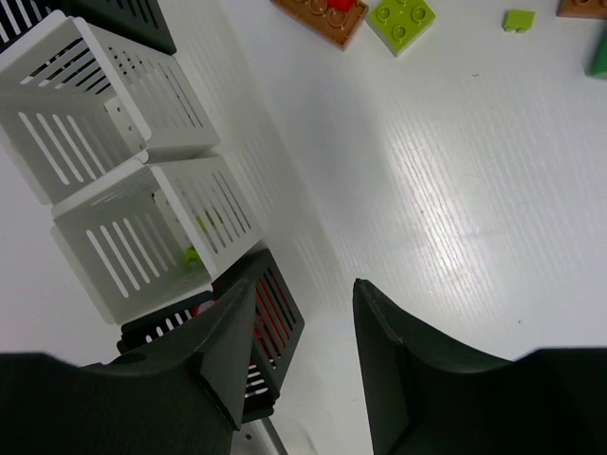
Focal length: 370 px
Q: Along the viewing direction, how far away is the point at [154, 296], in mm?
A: 263 millimetres
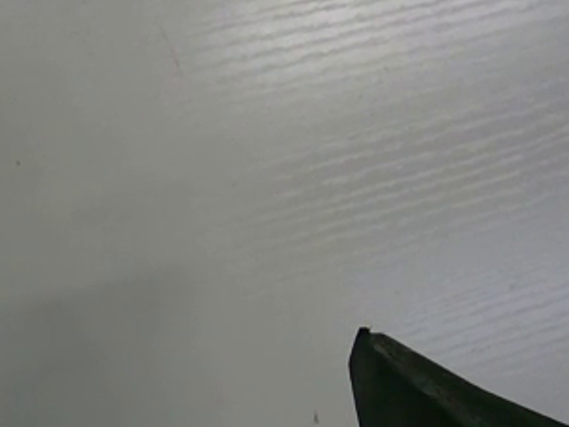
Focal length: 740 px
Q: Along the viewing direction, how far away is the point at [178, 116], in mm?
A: 231 millimetres
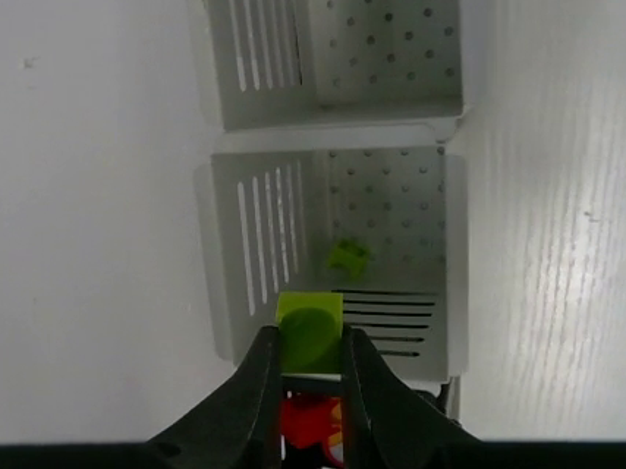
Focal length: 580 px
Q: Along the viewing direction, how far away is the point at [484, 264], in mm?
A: 269 millimetres
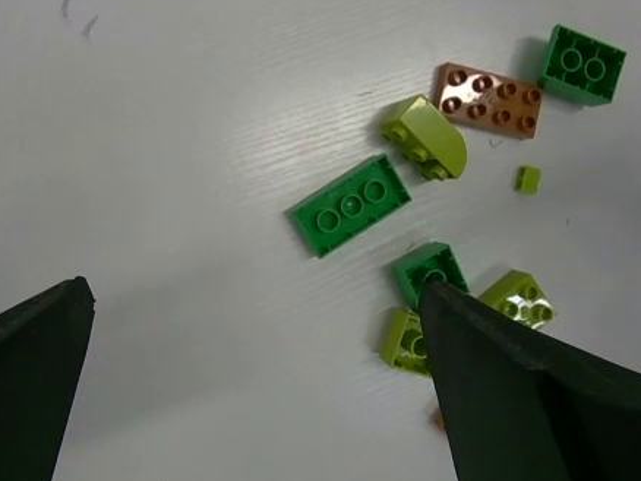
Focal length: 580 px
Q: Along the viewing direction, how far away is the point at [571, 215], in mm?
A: 370 millimetres
